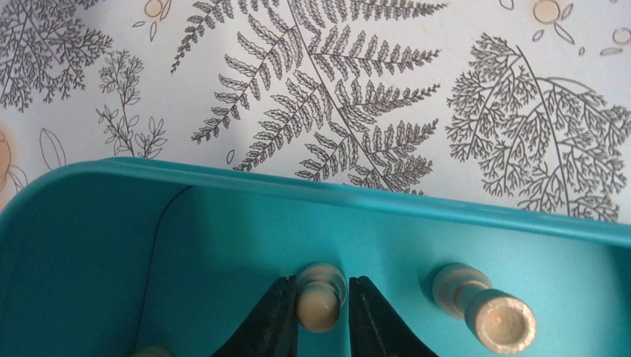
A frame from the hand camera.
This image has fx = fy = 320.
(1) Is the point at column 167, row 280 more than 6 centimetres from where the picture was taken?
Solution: Yes.
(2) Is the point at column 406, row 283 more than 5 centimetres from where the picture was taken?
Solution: Yes.
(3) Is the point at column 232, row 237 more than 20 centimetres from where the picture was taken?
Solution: No.
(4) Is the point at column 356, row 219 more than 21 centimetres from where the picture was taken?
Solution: No.
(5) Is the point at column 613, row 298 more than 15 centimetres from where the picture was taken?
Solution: No.
